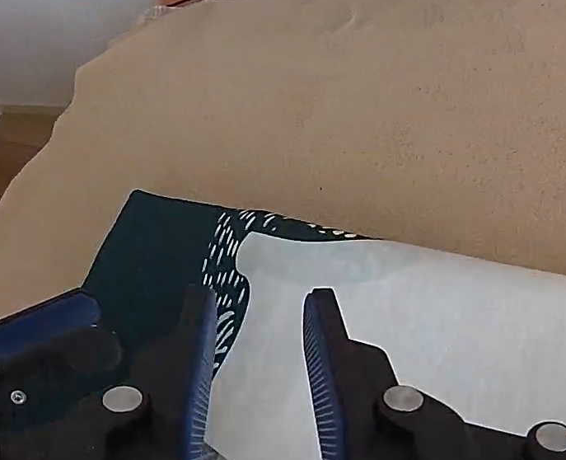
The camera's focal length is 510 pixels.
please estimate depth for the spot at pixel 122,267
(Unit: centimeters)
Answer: 29.4 cm
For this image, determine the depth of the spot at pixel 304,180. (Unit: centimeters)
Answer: 26.9 cm
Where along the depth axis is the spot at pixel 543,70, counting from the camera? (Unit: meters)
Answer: 0.227 m
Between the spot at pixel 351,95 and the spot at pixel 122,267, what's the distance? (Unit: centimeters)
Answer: 16.9 cm
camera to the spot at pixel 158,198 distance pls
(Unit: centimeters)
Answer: 30.6 cm
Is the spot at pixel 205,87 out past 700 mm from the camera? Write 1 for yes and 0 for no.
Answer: 0
